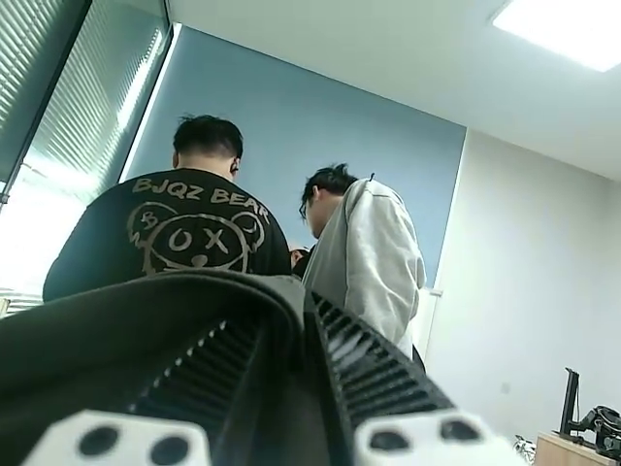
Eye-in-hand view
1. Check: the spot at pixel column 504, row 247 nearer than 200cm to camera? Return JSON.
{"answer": false}
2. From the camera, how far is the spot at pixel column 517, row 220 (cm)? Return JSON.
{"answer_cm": 240}
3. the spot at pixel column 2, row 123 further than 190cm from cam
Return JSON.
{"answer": false}
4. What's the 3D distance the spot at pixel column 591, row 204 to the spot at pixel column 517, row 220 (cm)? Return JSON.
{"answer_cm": 47}
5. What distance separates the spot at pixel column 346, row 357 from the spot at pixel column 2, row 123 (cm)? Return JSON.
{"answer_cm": 131}
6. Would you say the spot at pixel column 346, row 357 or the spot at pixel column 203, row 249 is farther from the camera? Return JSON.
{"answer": "spot at pixel column 203, row 249"}
